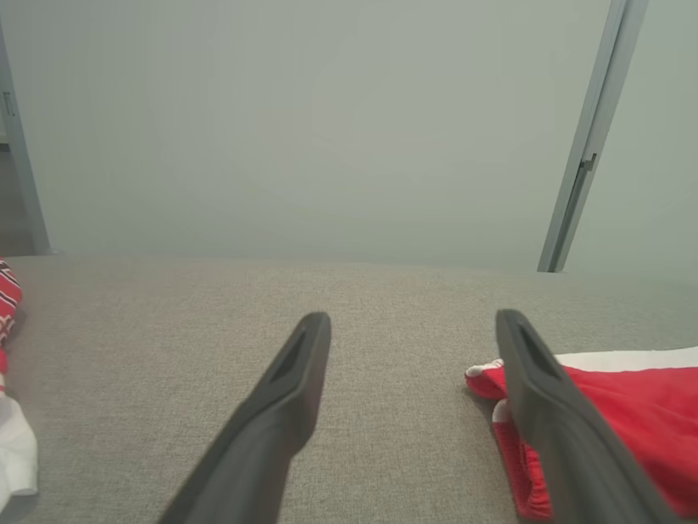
Give me the depth of the spot at pixel 398,340. [meters] Format: JSON Answer: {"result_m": 0.350}
Tell me the distance from the viewpoint to the spot at pixel 300,422. [meters] Format: JSON Answer: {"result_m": 0.080}
Estimate how far the spot at pixel 95,181 lies from the spot at pixel 421,521 in the physical scene. [meters] Format: JSON Answer: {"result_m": 0.746}
what depth is the spot at pixel 337,379 at
[meters] Format: JSON Answer: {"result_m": 0.300}
How far into the scene is the spot at pixel 421,521, counting from the camera? [meters] Format: JSON Answer: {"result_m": 0.209}
Depth check: which is nearer the camera, the spot at pixel 2,227 or the spot at pixel 338,55? Format: JSON Answer: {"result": "spot at pixel 338,55"}
Would you say the spot at pixel 95,181 sits under 1m away from the camera? Format: JSON Answer: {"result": true}
how far between the spot at pixel 398,340 and the spot at pixel 337,379
[meters] Format: JSON Answer: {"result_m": 0.073}
